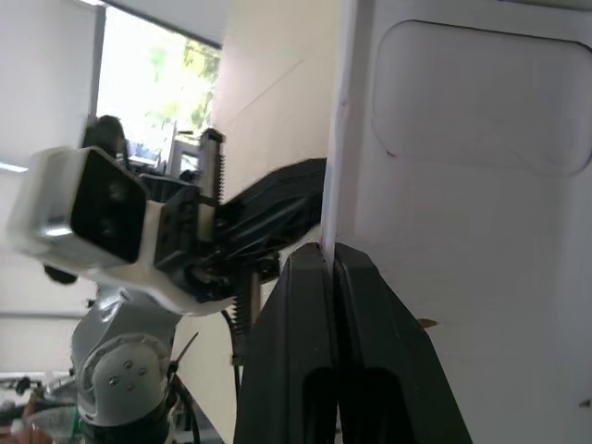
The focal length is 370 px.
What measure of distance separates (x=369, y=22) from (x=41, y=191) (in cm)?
13.2

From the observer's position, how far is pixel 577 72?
4.77 inches

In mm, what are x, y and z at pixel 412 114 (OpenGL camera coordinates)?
(38, 34, -115)

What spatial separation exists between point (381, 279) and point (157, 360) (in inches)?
8.07

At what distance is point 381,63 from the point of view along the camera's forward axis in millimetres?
115

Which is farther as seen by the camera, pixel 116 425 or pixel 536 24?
pixel 116 425

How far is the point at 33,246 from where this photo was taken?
134mm

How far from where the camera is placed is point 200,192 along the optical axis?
0.554 ft

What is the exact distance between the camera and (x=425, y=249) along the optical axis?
4.43 inches

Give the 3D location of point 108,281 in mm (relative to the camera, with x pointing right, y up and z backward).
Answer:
(-84, -27, -166)

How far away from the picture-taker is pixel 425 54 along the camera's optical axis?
0.12 metres

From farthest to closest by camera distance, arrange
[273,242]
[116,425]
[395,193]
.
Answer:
[116,425]
[273,242]
[395,193]

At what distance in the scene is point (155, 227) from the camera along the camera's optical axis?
0.17m

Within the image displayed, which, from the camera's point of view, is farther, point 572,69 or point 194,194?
point 194,194

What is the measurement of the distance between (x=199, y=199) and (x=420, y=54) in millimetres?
107

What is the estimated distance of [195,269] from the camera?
0.541 feet

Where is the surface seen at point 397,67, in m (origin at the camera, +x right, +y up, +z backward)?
(0.034, 0.049, -0.116)

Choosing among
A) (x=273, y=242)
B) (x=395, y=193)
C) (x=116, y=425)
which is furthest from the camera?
(x=116, y=425)

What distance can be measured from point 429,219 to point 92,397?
230 mm

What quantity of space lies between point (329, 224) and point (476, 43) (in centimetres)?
8.9

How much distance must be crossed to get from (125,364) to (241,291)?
0.348 feet

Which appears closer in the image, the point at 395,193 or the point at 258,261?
the point at 395,193

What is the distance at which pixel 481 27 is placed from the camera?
0.12 meters
